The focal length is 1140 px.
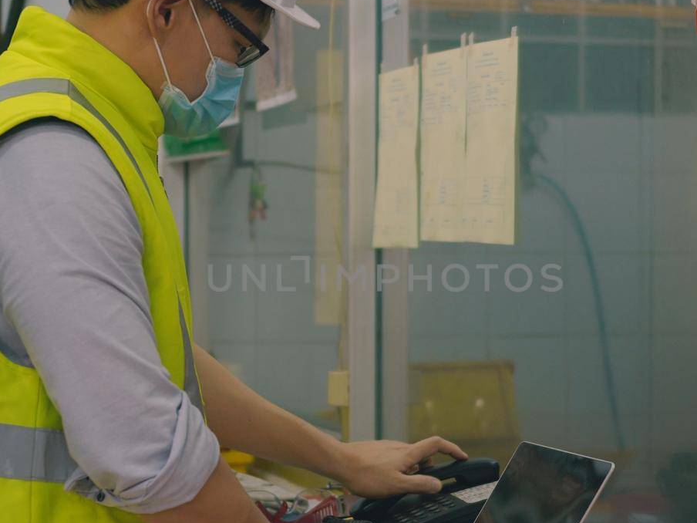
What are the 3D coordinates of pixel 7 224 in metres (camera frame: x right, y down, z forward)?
(-0.28, -0.03, 0.96)

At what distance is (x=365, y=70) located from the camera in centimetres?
209

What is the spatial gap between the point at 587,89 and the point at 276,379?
1290mm

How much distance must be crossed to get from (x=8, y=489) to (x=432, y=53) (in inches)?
44.7

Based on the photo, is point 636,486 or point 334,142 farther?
point 334,142

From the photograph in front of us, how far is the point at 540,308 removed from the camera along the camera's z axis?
1682 millimetres

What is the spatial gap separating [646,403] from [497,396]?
35cm

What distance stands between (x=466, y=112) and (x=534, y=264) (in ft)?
0.93

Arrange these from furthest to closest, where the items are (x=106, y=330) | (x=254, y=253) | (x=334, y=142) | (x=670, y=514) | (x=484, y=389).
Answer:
1. (x=254, y=253)
2. (x=334, y=142)
3. (x=484, y=389)
4. (x=670, y=514)
5. (x=106, y=330)

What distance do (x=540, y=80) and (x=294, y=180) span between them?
919 mm

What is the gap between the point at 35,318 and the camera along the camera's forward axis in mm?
935

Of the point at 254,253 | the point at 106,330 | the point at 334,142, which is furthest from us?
the point at 254,253

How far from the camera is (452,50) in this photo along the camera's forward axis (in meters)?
1.84

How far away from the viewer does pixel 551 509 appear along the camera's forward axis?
1.27 m

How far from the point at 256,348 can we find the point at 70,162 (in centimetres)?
182

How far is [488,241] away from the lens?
5.76ft

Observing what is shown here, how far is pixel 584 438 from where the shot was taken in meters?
1.59

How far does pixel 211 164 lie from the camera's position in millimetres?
3048

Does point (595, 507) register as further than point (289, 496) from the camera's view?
No

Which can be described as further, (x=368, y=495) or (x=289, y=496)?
(x=289, y=496)

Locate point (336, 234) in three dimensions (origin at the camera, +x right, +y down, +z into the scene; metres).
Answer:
(-0.02, -0.05, 2.23)

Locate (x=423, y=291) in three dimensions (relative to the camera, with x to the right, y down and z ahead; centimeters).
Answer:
(13, 5, 197)

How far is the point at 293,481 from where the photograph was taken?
2484mm
